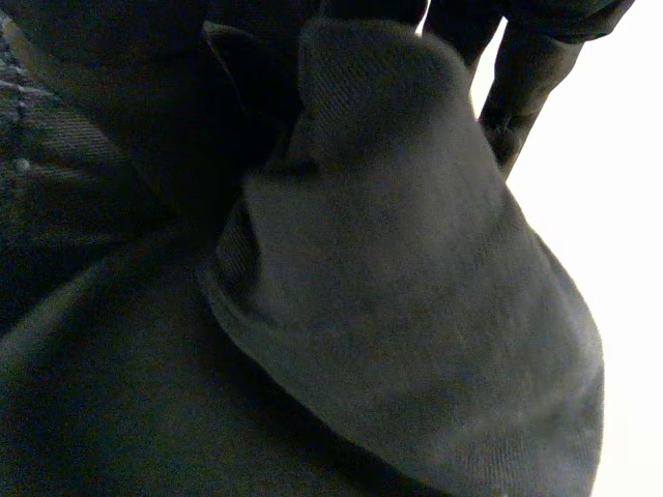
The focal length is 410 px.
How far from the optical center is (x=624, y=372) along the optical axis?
1.516 ft

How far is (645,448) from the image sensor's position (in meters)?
0.440

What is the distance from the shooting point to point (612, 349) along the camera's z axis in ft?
1.542

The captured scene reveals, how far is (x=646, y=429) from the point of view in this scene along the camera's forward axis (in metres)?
0.445

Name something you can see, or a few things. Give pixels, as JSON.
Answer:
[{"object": "dark cloth", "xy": [394, 290]}]
